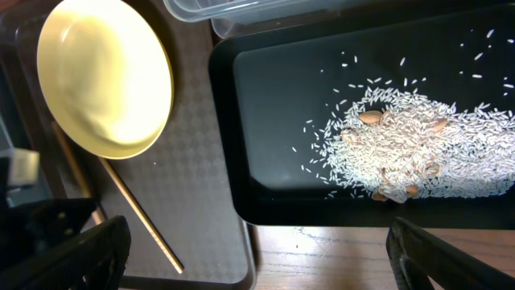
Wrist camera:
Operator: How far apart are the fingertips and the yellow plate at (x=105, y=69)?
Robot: ~30.9 cm
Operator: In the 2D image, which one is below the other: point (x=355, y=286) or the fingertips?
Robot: point (x=355, y=286)
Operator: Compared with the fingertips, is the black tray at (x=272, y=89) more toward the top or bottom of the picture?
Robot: top
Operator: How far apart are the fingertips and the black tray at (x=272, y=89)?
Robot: ~19.8 cm
